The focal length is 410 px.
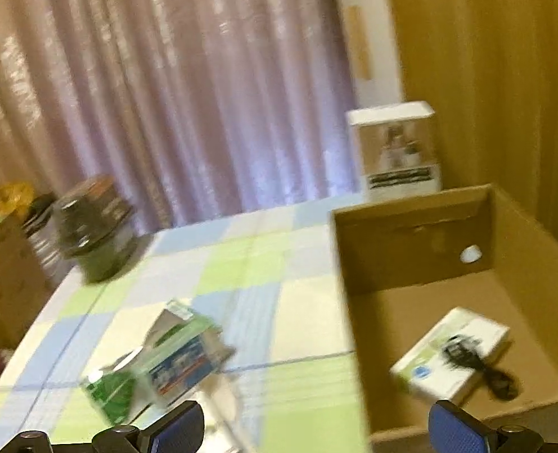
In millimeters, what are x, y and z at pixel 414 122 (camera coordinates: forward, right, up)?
(629, 208, 169)

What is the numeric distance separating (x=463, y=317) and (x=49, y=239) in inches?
62.72

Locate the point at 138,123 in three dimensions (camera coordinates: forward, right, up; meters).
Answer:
(1.560, -0.547, 0.418)

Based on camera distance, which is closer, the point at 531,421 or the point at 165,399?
the point at 531,421

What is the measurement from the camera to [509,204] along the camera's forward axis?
424 millimetres

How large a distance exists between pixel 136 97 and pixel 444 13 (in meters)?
1.196

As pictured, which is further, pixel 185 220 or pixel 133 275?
pixel 185 220

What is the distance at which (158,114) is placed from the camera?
1.579 m

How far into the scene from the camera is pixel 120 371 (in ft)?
1.463

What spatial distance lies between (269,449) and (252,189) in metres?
1.435

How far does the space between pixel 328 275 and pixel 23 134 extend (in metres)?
1.657

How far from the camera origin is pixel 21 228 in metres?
1.392

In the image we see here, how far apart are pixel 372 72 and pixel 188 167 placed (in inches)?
35.03

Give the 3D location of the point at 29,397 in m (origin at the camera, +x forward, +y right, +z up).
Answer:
(0.508, -0.376, -0.230)

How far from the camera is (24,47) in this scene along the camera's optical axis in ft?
4.701

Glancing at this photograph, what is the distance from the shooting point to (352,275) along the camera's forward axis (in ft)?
1.731

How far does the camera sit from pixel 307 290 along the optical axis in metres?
0.582

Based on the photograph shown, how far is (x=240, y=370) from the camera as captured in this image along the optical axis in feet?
1.539

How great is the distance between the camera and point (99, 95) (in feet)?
4.895

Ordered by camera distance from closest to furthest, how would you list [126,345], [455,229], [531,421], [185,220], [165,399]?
[531,421] < [165,399] < [455,229] < [126,345] < [185,220]

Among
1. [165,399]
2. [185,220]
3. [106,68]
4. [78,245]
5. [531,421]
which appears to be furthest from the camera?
[185,220]

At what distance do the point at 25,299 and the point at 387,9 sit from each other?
1.398 m

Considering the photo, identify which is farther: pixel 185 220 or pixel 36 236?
pixel 185 220
